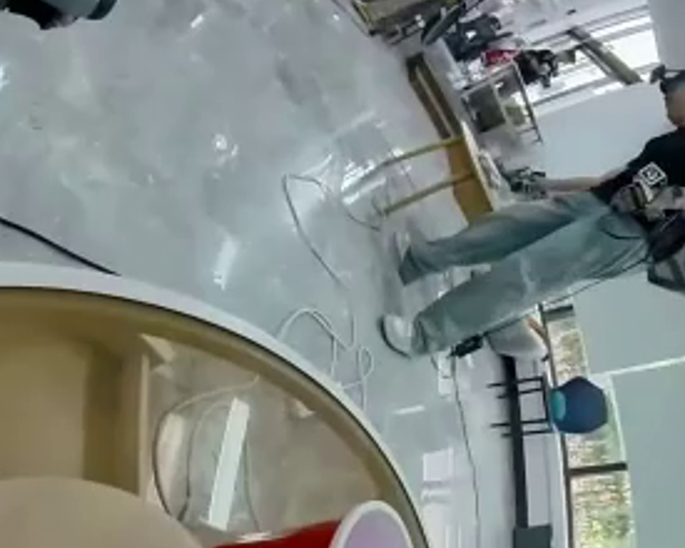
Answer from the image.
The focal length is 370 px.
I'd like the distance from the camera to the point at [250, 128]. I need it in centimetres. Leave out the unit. 114
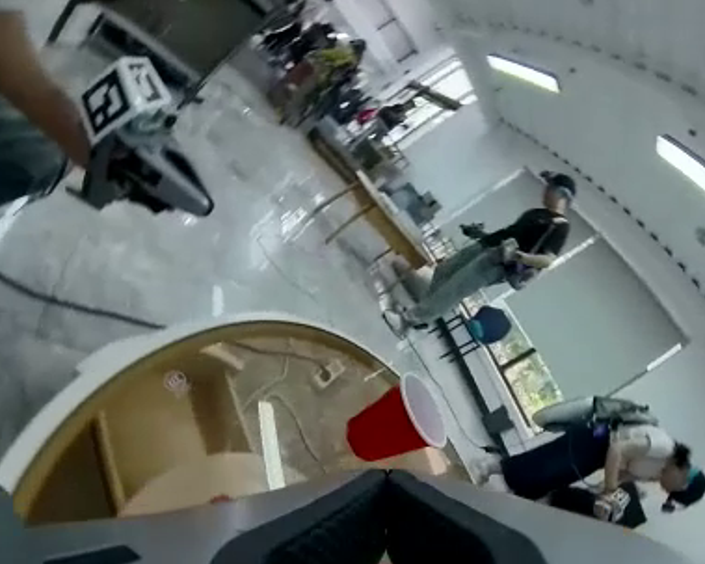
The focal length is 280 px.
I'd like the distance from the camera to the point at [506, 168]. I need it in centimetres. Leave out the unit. 418
